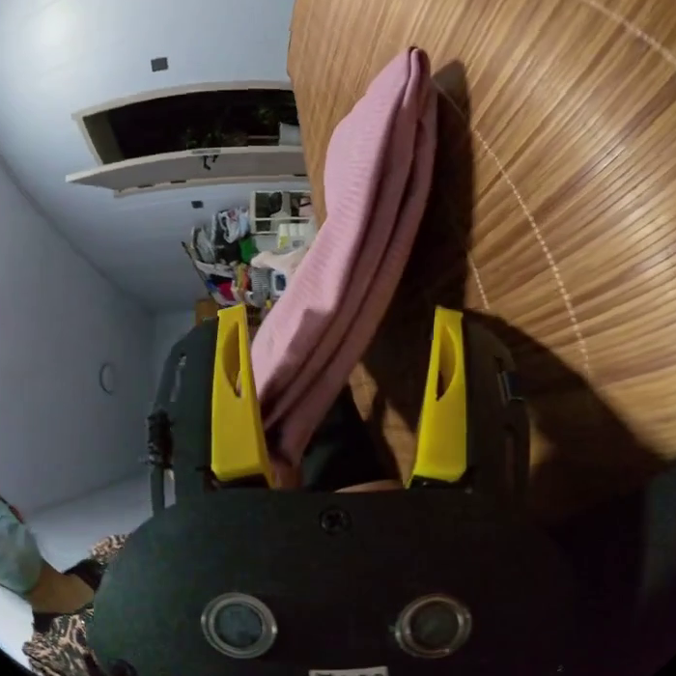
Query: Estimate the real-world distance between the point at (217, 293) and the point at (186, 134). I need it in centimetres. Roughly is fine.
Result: 211cm
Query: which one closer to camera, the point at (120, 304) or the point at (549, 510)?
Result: The point at (549, 510)
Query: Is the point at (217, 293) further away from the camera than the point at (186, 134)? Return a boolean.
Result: True
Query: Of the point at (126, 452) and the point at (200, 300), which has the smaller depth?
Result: The point at (126, 452)
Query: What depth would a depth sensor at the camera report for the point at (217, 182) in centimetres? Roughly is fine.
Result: 230cm
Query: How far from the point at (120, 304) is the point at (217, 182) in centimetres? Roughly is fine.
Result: 316cm
